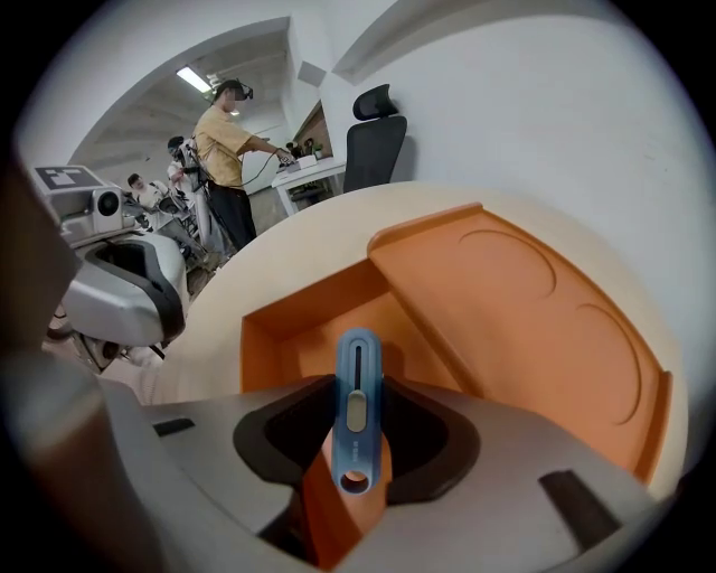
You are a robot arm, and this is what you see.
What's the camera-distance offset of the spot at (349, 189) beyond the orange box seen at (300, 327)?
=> My estimate is 0.916 meters.
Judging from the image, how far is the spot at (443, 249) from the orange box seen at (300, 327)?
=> I get 0.155 meters.
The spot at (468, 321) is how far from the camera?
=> I'd estimate 0.089 meters.
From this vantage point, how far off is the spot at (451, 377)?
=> Estimated at 0.120 meters.
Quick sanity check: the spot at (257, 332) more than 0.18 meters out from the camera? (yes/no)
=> No.
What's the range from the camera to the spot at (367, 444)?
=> It's 0.080 meters away.
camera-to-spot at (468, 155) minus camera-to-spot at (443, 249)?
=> 0.363 meters, approximately.
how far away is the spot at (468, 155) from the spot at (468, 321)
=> About 0.772 meters, straight-line.
